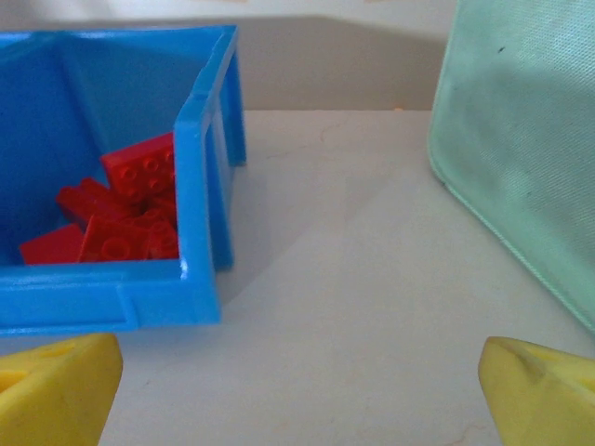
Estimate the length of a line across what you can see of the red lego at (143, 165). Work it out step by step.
Physical size ~ 3.6 cm
Endpoints: (136, 144), (153, 195)
Apparent size = sqrt((153 - 136)**2 + (195 - 144)**2) = 54 px
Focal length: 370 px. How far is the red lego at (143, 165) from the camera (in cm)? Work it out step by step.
Depth = focal length * physical size / apparent size = 370 * 3.6 / 54 = 24.7 cm
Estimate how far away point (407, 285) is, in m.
0.226
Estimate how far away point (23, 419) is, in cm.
6.3
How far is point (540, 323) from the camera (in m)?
0.202
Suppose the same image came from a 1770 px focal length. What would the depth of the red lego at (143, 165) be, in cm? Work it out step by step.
Depth = focal length * physical size / apparent size = 1770 * 3.6 / 54 = 118.0 cm
